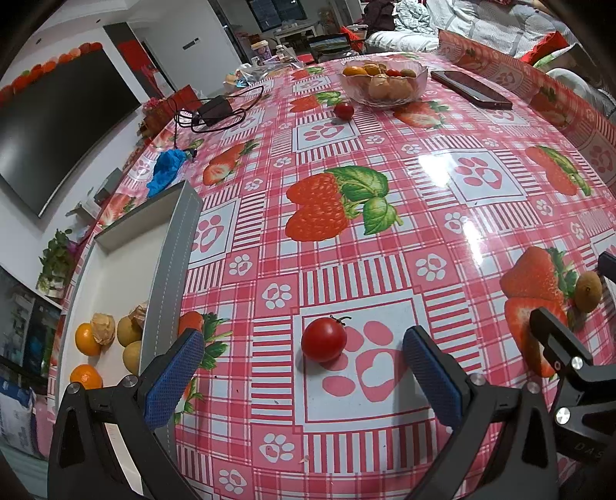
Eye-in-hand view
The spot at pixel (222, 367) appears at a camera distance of 5.3 in.
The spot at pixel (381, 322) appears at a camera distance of 4.7 in.
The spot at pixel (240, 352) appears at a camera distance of 5.3 in.
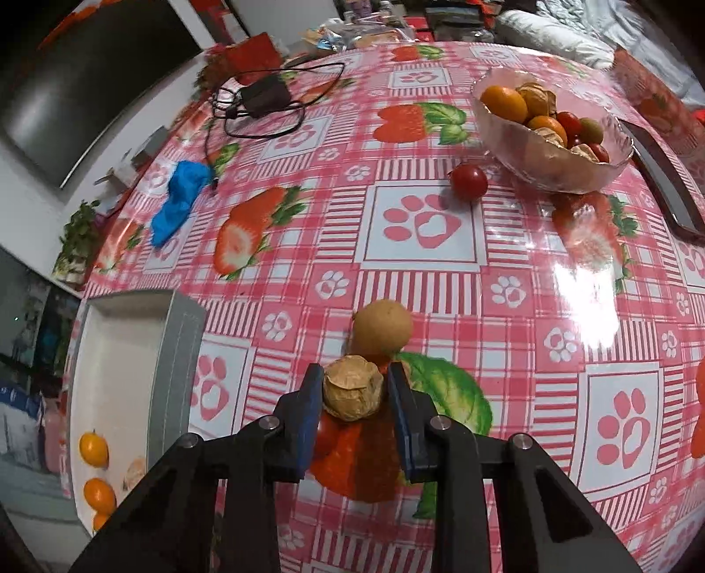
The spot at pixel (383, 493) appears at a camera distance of 4.1 in.
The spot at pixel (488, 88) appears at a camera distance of 4.9 in.
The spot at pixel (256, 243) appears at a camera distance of 7.4 in.
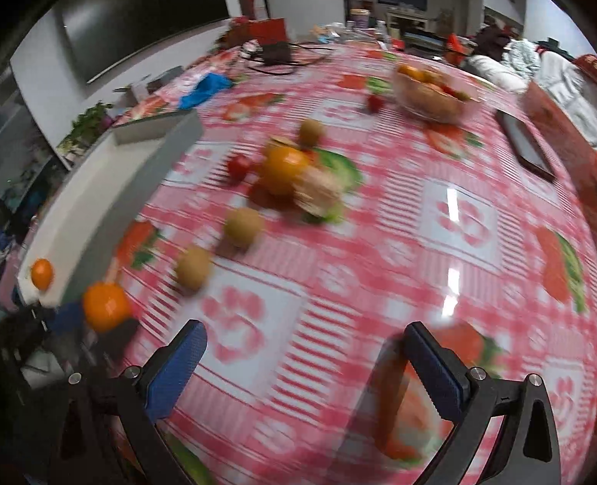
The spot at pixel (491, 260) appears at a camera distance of 4.9 in.
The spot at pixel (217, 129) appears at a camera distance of 9.9 in.
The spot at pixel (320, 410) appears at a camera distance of 3.7 in.
